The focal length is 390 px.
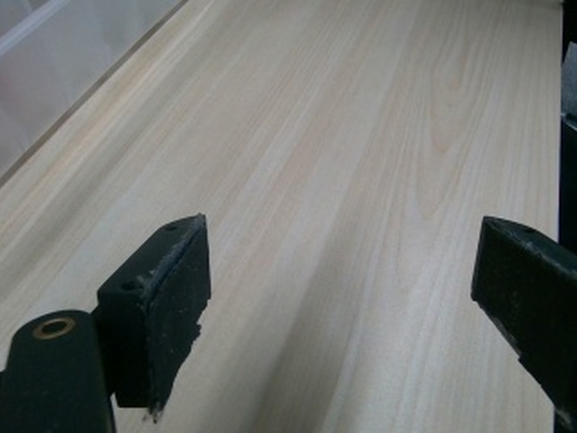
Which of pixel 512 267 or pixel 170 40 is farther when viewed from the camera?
pixel 170 40

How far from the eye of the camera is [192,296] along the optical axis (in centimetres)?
8.3

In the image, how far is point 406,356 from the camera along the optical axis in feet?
0.482

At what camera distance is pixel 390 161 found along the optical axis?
0.190 m

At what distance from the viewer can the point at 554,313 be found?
0.069m

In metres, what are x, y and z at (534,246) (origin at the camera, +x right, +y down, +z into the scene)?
(0.050, 0.006, 0.076)

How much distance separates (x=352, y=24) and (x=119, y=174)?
0.540ft

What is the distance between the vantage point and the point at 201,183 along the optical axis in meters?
0.167

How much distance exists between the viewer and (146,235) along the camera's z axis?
0.501ft

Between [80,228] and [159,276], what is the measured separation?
0.316 feet

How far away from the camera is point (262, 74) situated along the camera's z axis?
0.204m

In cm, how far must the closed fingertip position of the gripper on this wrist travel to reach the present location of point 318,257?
4.8

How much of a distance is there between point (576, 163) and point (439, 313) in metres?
0.228

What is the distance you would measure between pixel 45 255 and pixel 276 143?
10.2 cm

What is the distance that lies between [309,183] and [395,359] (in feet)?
0.269

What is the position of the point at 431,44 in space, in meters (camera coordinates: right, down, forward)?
(0.091, -0.109, 0.242)

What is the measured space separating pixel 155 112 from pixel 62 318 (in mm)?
134

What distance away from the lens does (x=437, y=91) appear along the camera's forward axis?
22.2 centimetres

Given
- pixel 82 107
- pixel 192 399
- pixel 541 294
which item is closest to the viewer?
pixel 541 294

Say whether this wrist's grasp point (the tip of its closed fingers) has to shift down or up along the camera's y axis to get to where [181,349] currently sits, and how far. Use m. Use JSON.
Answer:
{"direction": "down", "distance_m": 0.019}

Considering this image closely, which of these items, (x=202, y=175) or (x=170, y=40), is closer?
(x=202, y=175)

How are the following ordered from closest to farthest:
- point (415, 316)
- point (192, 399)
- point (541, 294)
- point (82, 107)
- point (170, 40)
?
1. point (541, 294)
2. point (192, 399)
3. point (415, 316)
4. point (82, 107)
5. point (170, 40)

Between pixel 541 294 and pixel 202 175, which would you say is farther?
pixel 202 175

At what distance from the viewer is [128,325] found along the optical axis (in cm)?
6.5

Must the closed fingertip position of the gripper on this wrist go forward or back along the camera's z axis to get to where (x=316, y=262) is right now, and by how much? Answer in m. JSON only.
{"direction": "forward", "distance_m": 0.046}

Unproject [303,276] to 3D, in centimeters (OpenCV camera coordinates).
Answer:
(0.6, 2.4, 15.5)

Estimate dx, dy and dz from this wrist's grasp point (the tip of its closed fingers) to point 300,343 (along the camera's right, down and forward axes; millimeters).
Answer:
(-11, 39, 30)
